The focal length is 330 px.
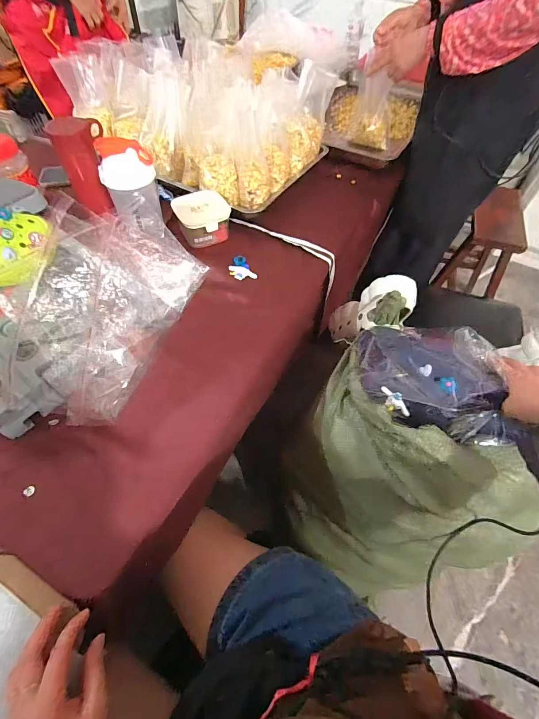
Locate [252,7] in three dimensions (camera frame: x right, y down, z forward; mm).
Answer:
(-106, -2187, 2026)

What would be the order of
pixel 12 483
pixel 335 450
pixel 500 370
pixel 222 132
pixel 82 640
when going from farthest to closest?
1. pixel 222 132
2. pixel 335 450
3. pixel 500 370
4. pixel 12 483
5. pixel 82 640

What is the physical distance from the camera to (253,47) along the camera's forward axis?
128.3cm

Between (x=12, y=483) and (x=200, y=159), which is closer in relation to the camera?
(x=12, y=483)

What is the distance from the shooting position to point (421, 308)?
4.020ft

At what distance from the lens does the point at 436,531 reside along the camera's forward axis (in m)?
0.533

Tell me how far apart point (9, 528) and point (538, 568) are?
1426mm

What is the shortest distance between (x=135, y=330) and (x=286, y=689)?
1.663 ft

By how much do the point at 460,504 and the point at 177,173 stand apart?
3.083 ft

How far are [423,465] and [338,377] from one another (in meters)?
0.220

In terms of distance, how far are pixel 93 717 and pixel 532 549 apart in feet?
4.262

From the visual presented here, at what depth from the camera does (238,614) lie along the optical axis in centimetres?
46.2

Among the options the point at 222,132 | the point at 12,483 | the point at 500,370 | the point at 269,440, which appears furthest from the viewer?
the point at 269,440

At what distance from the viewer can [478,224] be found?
1.128 metres

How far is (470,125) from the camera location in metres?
0.813

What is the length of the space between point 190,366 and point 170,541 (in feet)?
0.896

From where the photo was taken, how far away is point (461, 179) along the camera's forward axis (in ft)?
2.961

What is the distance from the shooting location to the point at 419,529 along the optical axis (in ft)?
1.782

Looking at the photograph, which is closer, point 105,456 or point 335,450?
point 105,456

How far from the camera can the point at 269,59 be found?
1.333 m

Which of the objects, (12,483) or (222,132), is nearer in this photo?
(12,483)

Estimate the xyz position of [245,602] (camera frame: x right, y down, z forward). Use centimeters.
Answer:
(-3.4, 35.1, 47.0)

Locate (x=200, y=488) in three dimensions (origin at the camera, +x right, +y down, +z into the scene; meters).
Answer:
(-0.116, 0.217, 0.547)
